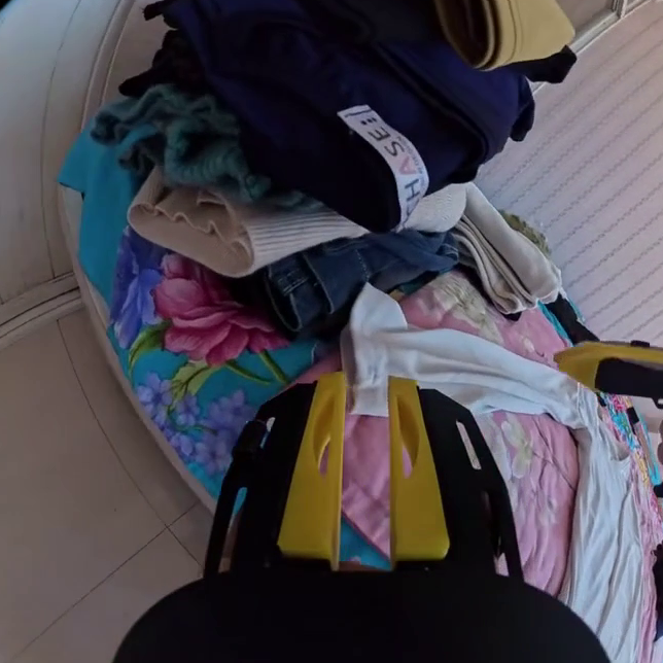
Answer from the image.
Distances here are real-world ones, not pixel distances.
The spot at (382, 128) is how far from the spot at (185, 512)? Answer: 0.840 m
Distance between the spot at (213, 457) and the spot at (526, 520) please Answer: 0.332 m
What's the distance from my viewpoint to the spot at (479, 544)? Answer: 0.050 m
